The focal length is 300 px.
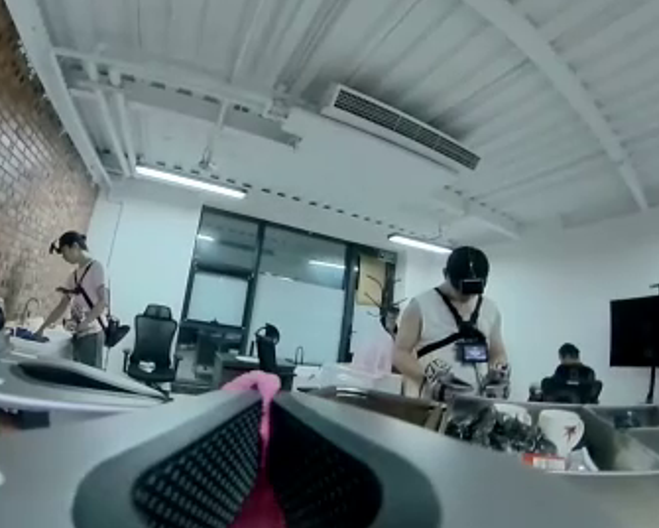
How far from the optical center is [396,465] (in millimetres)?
71

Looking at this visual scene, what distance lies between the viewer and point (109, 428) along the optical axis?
0.207 ft

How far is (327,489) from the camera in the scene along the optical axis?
83 mm

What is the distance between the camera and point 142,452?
0.058 m

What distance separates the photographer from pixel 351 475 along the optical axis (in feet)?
0.247

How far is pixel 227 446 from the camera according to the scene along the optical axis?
0.081m

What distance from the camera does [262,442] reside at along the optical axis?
10.0cm

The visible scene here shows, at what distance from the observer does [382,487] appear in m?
0.064
